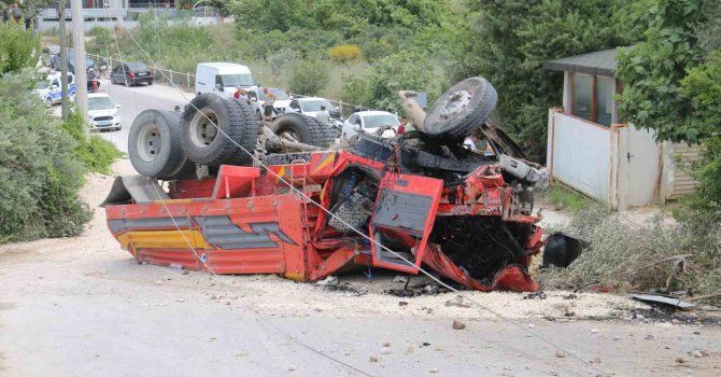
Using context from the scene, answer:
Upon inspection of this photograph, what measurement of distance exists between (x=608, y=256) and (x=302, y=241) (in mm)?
3443

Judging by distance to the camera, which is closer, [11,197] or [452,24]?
[11,197]

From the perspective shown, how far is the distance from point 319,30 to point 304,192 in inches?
1932

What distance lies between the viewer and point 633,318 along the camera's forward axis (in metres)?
9.43

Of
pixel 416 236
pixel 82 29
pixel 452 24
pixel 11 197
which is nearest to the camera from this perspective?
pixel 416 236

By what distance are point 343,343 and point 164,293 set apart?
3729 millimetres

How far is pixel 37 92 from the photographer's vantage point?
20094 millimetres

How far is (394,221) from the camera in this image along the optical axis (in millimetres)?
10828

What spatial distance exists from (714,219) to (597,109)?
39.9ft

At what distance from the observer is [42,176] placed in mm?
17766

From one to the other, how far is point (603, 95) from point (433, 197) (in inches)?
524

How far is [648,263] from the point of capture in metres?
10.8

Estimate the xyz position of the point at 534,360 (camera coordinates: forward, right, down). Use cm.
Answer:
(800, 135, 133)

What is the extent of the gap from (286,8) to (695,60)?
175 feet

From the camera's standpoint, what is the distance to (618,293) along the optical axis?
10.8m

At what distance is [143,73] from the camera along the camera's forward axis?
49906 millimetres

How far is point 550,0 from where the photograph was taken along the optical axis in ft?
82.3

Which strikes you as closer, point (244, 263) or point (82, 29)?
point (244, 263)

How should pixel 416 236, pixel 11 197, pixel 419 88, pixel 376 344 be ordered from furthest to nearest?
1. pixel 419 88
2. pixel 11 197
3. pixel 416 236
4. pixel 376 344

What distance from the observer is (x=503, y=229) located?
458 inches

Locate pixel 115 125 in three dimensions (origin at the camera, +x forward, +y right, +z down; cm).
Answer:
(3500, -833, -214)

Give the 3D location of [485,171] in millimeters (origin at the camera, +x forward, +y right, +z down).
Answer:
(10789, 1315, -175)

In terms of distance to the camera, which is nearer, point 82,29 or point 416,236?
point 416,236
